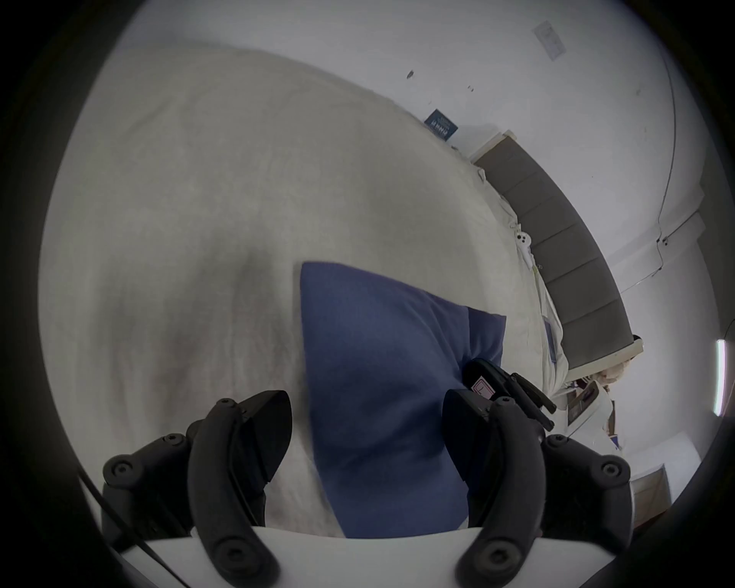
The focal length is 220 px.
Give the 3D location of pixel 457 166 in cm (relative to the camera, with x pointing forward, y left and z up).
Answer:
(60.4, -29.7, 42.7)

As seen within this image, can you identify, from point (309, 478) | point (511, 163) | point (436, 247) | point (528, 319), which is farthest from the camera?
point (511, 163)

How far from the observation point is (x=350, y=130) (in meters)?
0.29

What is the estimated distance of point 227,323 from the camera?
103 millimetres

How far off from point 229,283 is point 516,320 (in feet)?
1.53

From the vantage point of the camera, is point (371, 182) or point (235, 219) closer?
point (235, 219)

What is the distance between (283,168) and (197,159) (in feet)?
0.27

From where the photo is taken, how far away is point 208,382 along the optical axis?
86 millimetres

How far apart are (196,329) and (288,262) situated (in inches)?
2.95

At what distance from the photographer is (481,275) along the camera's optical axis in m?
0.34

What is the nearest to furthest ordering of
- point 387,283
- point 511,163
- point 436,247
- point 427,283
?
1. point 387,283
2. point 427,283
3. point 436,247
4. point 511,163

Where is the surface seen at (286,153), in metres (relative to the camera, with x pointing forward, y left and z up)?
(0.182, 0.084, 0.144)

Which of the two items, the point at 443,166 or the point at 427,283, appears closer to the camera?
the point at 427,283

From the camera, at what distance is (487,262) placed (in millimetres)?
379

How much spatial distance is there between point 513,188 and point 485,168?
0.22 metres

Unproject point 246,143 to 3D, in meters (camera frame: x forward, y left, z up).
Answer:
(0.156, 0.119, 0.147)

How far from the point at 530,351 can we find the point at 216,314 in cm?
52.2

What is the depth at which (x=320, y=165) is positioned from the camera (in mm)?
205

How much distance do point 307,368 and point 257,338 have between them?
0.04m

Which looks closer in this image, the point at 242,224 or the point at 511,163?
the point at 242,224

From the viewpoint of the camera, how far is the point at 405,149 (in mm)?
386

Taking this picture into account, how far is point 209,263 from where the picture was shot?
10.8 cm

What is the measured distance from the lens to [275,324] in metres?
0.12
